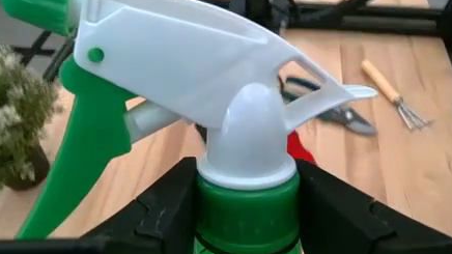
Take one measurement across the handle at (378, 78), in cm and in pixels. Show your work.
Physical size ≈ 9.4 cm
Edge pixels: (363, 60), (397, 100)
Size in the image = √((397 − 363)² + (100 − 60)²) = 52 px
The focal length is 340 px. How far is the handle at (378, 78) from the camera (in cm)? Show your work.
Depth = focal length × physical size / size in the image = 340 × 9.4 / 52 = 61.5 cm
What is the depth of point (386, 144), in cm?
50.8
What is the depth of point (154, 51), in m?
0.079
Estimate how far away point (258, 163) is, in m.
0.079
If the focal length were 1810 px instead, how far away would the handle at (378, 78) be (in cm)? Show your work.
Depth = focal length × physical size / size in the image = 1810 × 9.4 / 52 = 327.2 cm
